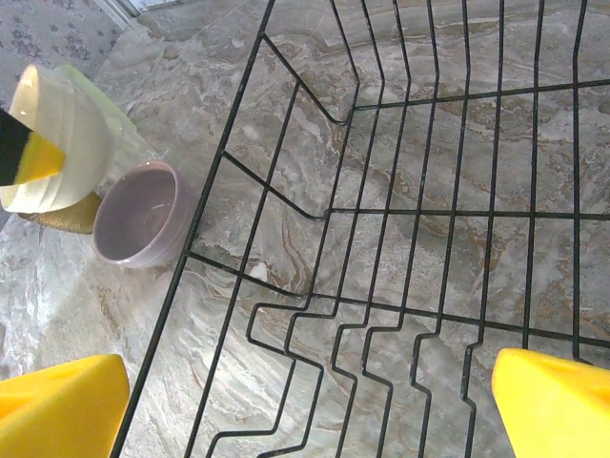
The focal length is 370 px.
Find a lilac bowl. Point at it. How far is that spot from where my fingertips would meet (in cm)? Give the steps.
Where the fingertips would meet: at (310, 370), depth ~ 9.3 cm
Lilac bowl: at (145, 214), depth ~ 43.2 cm
Forward = object depth - fingertip depth = 43.2 - 9.3 = 33.9 cm
Right of the fingertips ~ -18.9 cm
Down from the fingertips ~ -5.3 cm
Distance = sqrt(forward**2 + right**2 + down**2) = sqrt(33.9**2 + (-18.9)**2 + (-5.3)**2) = 39.2 cm
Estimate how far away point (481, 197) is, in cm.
29.6
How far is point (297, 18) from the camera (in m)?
0.496
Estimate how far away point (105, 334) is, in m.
0.414
